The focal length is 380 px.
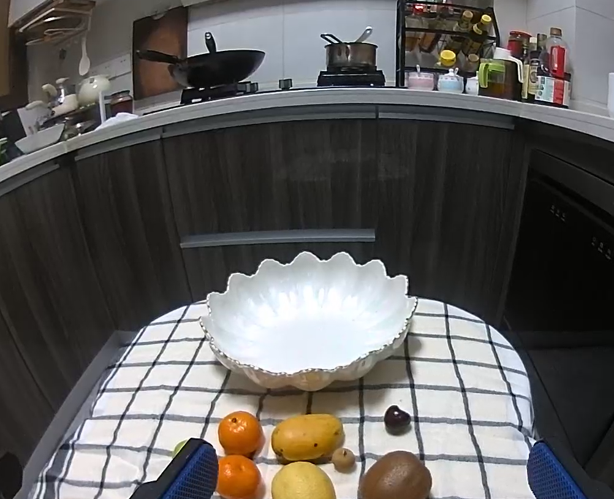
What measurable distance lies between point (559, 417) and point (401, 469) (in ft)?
2.038

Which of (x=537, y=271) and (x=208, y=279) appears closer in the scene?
(x=537, y=271)

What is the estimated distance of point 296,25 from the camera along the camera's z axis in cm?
134.7

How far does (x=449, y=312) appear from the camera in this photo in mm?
557

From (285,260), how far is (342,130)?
16.08 inches

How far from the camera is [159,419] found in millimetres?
404

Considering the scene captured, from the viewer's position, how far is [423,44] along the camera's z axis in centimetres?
122.3

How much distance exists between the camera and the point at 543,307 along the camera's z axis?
771mm

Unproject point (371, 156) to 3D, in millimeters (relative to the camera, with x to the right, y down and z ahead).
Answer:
(159, -247, 963)

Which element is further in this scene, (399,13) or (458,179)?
(399,13)

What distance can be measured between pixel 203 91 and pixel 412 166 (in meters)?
0.738

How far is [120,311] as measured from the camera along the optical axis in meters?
1.285

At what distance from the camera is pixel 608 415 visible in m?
0.448

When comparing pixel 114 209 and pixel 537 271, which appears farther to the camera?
pixel 114 209

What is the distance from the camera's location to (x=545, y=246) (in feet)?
2.515

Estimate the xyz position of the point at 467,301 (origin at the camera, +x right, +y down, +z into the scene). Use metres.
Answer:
(0.493, 0.151, 1.081)

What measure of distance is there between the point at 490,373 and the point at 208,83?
3.877ft
